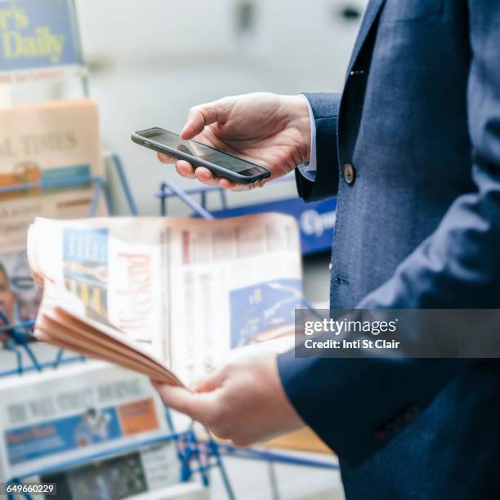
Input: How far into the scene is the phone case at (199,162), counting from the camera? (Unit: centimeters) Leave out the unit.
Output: 93.9
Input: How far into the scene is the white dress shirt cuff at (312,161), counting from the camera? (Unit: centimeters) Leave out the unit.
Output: 104.3
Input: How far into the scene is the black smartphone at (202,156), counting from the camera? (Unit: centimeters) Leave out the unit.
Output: 95.2
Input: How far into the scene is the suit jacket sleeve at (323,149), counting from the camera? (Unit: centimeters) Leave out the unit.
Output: 102.7
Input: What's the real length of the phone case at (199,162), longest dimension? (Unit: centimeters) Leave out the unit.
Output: 13.5
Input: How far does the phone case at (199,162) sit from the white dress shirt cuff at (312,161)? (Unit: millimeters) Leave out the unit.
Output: 154
